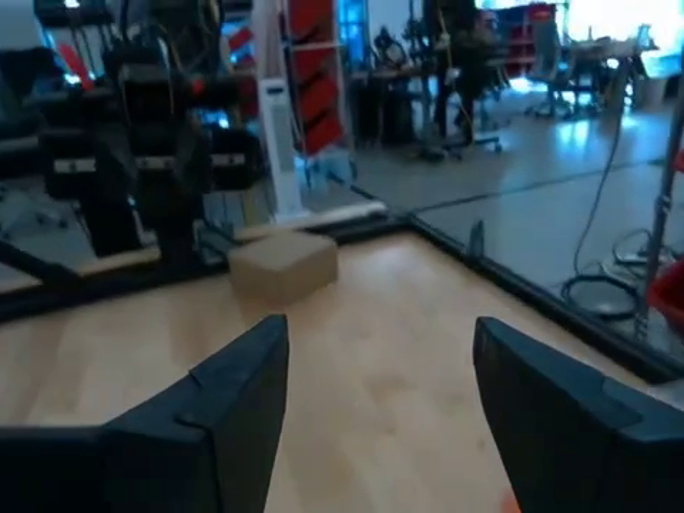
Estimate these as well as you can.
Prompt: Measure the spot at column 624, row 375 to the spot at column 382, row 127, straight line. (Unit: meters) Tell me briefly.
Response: My estimate is 4.49 m.

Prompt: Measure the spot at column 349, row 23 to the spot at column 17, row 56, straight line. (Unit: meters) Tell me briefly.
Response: My estimate is 2.81 m.

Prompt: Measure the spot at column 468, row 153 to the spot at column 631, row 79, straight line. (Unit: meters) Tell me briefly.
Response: My estimate is 1.77 m.

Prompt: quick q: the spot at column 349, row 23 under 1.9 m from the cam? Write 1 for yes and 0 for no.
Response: 0

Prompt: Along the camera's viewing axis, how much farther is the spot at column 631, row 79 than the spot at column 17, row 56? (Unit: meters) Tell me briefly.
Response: About 0.89 m.

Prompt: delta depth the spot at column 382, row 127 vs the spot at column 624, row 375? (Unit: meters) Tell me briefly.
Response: About 4.27 m.

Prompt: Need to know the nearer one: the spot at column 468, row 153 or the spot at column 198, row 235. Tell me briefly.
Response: The spot at column 198, row 235 is the nearer one.

